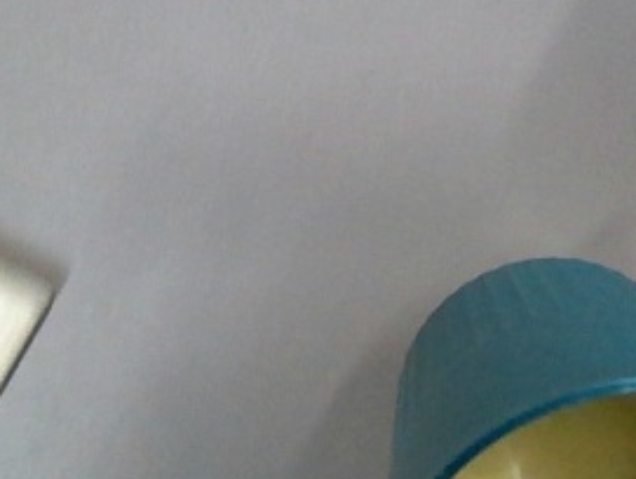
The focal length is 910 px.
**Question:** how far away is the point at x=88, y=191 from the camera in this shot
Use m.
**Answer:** 0.323 meters

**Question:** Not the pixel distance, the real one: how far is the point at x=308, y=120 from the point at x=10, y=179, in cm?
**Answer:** 10.1 centimeters

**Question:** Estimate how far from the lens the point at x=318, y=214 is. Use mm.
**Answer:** 325 millimeters

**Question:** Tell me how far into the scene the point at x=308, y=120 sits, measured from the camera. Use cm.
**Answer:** 31.5 centimeters

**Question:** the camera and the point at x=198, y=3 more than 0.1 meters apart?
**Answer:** Yes

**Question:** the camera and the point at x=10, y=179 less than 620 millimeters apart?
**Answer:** Yes

